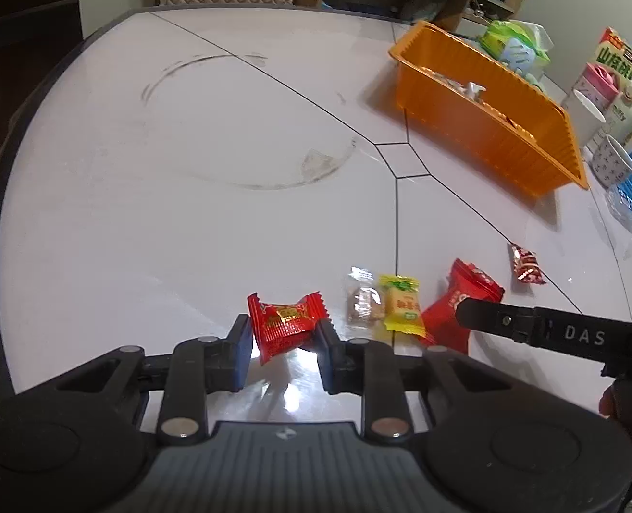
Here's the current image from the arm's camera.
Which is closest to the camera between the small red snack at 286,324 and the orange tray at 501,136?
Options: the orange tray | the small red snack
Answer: the small red snack
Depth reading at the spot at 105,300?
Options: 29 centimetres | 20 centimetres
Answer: 20 centimetres
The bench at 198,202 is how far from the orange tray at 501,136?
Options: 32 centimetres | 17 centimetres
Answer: 32 centimetres
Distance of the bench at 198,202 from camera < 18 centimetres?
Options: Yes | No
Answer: No
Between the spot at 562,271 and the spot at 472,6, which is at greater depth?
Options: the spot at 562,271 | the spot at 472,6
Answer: the spot at 472,6
